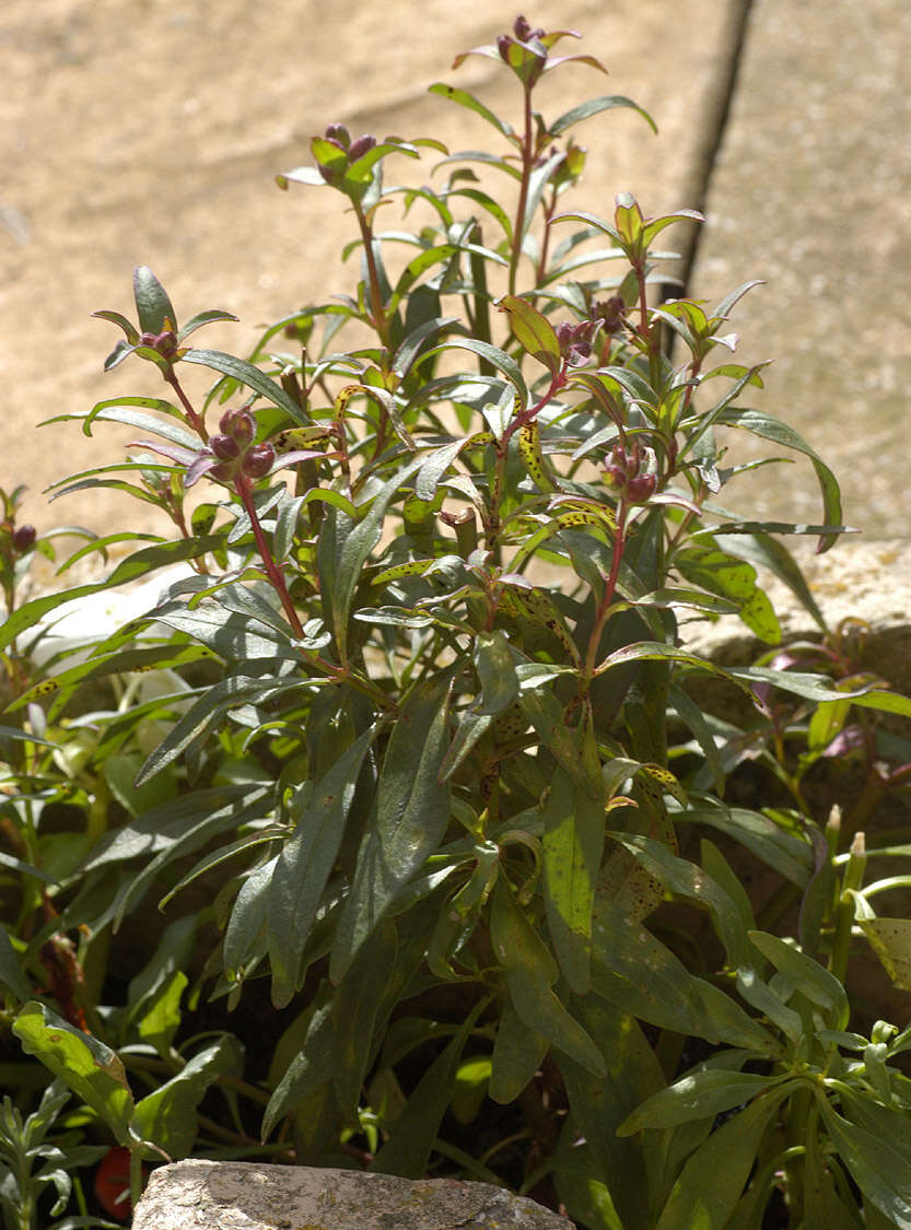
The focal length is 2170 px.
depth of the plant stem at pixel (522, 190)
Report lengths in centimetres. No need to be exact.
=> 72 centimetres.
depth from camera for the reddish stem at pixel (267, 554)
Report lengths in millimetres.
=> 581 millimetres.
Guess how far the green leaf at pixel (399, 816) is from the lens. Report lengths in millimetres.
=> 591 millimetres.
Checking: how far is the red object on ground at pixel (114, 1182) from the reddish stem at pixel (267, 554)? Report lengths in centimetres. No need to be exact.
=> 25 centimetres.
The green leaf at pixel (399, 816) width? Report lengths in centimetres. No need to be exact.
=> 2 centimetres.
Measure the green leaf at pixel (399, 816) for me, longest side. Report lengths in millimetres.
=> 88 millimetres.
